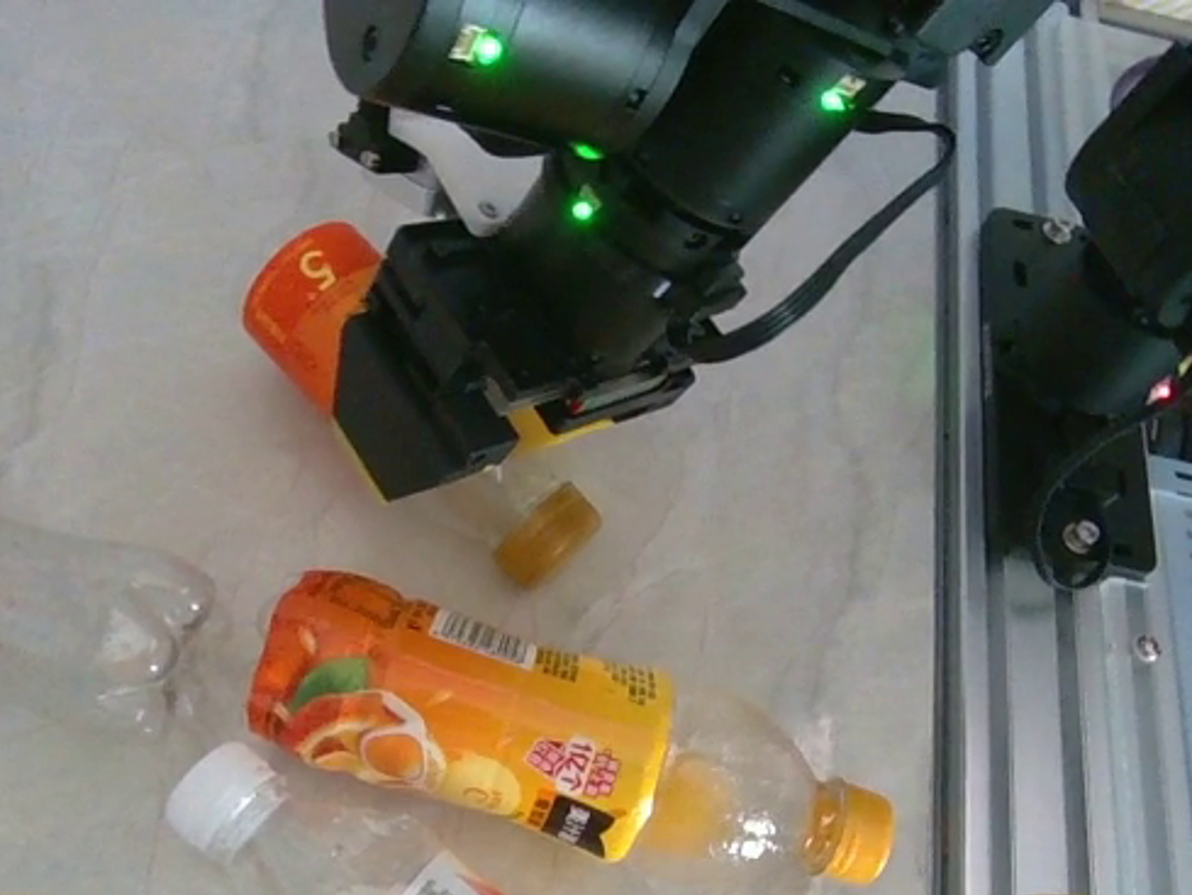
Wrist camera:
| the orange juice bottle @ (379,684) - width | 5.5cm |
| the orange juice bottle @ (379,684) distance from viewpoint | 28.0cm |
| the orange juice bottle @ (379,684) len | 19.9cm |
